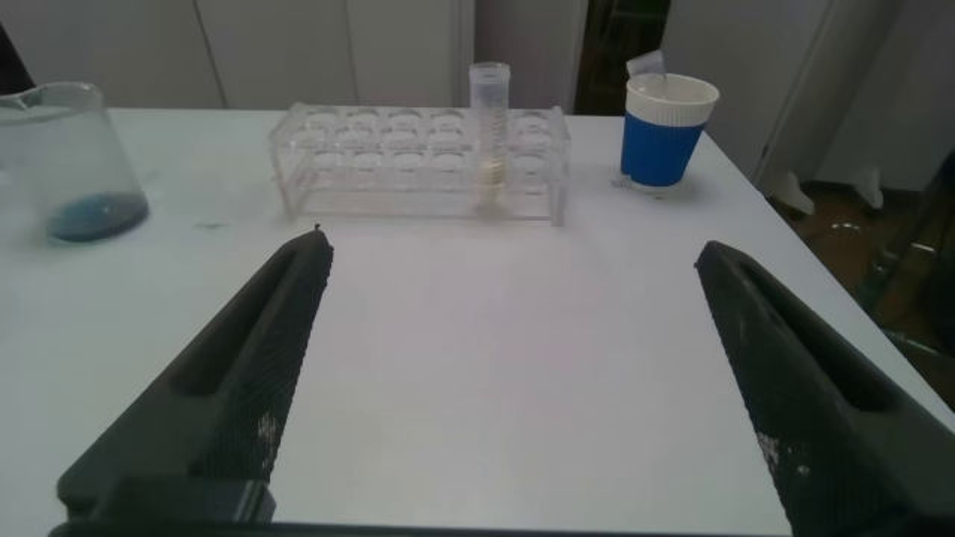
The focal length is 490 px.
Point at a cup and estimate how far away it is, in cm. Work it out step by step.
Pixel: (672, 99)
Edge pixels: (665, 187), (674, 75)
Apparent size = √((674 − 665)² + (187 − 75)²) = 112 px
Physical size ≈ 10.0 cm
Distance = focal length × physical size ÷ apparent size = 490 × 10.0 ÷ 112 = 43.8 cm
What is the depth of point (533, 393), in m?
0.282
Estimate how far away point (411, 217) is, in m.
0.420
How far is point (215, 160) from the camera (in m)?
0.502
